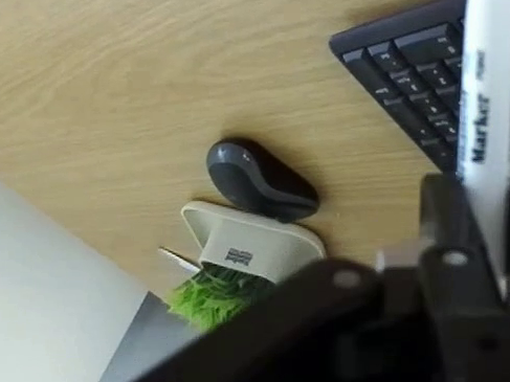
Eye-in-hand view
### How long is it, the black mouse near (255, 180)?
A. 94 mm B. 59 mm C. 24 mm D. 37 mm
A

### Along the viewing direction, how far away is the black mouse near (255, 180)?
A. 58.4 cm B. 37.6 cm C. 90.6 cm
A

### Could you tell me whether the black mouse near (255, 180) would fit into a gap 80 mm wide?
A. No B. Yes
B

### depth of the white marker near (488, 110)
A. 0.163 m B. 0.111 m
A

